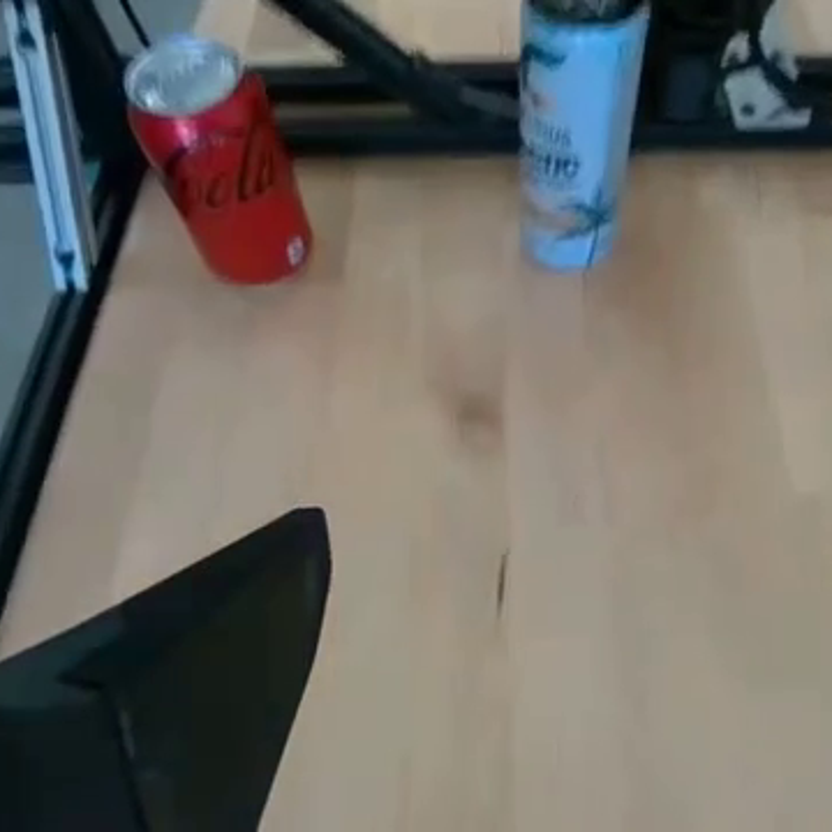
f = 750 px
From the look of it, the silver-and-blue canned beverage at (583, 38) is 0.313 meters from the camera.
The lateral shift required before the jaws line up with the far-off red can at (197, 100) is 0.159 meters to the left.
Looking down the gripper's axis, the fingertips are behind the far-off red can by 0.271 meters.
